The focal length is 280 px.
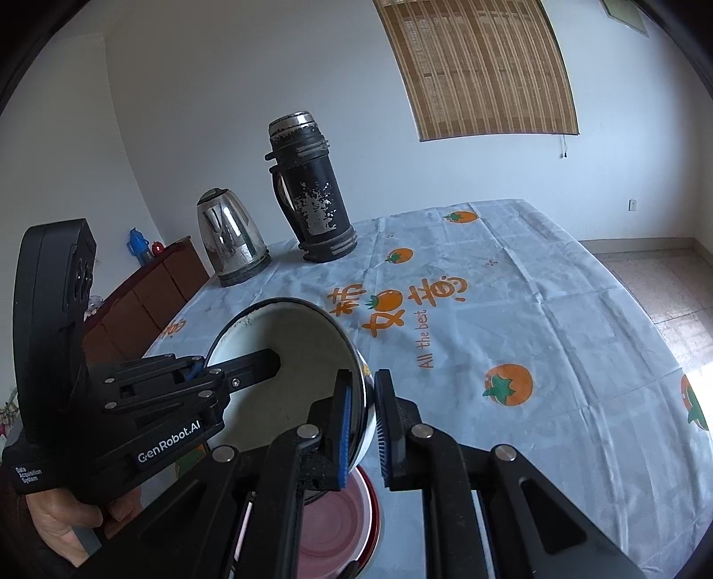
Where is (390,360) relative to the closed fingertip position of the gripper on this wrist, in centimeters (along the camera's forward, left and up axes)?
(18.9, -3.6, -2.8)

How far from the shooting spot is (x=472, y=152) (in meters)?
1.459

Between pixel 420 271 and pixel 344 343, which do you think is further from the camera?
pixel 420 271

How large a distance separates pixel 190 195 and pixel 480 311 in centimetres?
248.1

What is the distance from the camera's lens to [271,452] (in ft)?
0.224

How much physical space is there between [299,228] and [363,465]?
0.510 m

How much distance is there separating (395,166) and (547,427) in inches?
69.04

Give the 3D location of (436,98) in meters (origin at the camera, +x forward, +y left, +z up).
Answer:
(1.307, -0.487, 1.315)

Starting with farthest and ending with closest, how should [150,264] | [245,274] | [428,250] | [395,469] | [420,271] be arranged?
[150,264]
[245,274]
[428,250]
[420,271]
[395,469]

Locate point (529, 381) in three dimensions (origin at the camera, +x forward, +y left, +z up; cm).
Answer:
(23.5, -17.5, -7.7)

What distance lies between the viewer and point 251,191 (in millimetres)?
1850

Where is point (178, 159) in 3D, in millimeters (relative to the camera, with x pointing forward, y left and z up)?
(1720, 1547, 1262)

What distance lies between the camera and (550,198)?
1.479 m

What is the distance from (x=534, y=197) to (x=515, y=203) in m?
1.287

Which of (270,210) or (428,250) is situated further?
(270,210)

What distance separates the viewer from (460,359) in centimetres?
28.9

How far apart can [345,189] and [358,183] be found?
103mm

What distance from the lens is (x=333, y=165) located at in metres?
1.662

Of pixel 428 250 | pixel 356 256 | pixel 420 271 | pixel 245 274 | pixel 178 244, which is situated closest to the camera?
pixel 420 271

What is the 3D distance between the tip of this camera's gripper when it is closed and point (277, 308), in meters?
0.062

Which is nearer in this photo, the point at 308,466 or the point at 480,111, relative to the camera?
the point at 308,466

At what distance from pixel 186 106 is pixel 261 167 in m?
0.948

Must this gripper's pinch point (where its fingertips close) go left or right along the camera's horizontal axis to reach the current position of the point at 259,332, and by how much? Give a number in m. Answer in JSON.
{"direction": "left", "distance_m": 0.061}

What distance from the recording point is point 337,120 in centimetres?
146.5

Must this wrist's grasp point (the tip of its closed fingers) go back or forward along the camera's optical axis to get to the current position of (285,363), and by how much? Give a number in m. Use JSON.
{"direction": "forward", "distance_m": 0.031}

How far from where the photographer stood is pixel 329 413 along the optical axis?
93 mm

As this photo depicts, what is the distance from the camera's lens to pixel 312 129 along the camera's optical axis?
0.463 m
